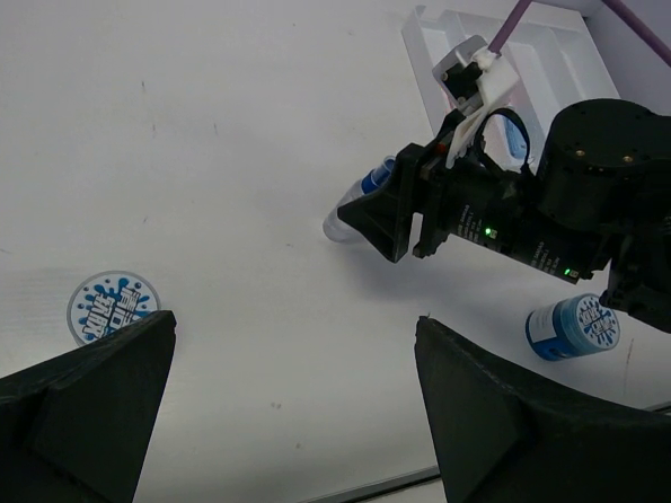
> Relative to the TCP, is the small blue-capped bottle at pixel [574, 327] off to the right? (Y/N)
Y.
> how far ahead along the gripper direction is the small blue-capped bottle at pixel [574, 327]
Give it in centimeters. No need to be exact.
17
